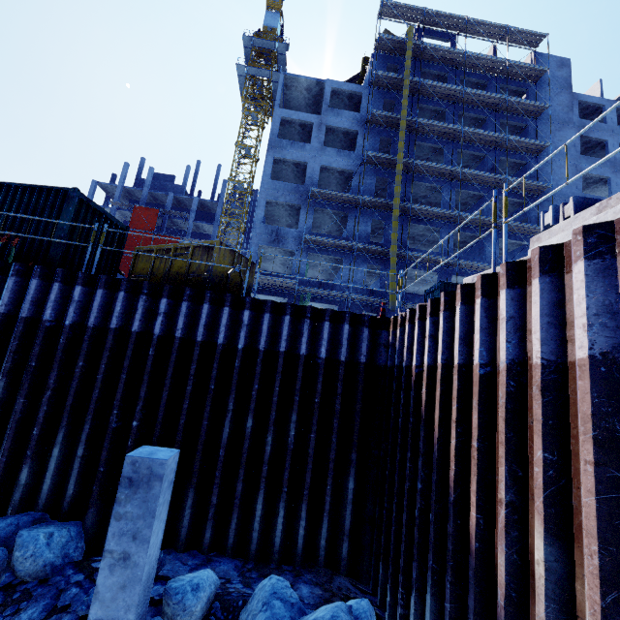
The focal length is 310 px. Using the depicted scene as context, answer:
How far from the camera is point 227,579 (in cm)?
587

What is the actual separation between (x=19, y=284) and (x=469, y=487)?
10005 millimetres

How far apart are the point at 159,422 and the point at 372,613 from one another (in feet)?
17.4

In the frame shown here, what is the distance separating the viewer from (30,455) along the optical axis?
21.7 feet

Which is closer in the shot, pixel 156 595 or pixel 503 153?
pixel 156 595

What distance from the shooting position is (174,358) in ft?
23.8

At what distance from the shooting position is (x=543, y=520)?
111 inches

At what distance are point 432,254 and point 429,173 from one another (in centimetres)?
713

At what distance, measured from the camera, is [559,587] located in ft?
8.74

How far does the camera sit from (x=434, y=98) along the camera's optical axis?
28.5 metres

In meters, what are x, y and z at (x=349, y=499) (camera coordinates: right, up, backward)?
(0.89, -4.29, -7.02)

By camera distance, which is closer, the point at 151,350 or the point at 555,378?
the point at 555,378

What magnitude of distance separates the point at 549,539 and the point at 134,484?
16.7ft

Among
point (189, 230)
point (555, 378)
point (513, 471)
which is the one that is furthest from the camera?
point (189, 230)

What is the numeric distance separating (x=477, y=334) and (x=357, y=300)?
65.8 ft

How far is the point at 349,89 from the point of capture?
2811cm

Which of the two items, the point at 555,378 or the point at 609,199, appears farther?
the point at 609,199

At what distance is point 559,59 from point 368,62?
759 inches

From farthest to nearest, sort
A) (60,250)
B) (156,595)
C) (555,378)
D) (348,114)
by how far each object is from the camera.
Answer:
(348,114) > (60,250) > (156,595) > (555,378)

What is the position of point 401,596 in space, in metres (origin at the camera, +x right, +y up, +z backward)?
(1.56, -4.87, -5.27)

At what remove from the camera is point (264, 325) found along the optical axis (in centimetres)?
759

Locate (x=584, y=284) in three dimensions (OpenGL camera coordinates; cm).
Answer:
(245, 23, -277)

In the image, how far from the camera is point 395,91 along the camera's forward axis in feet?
92.7
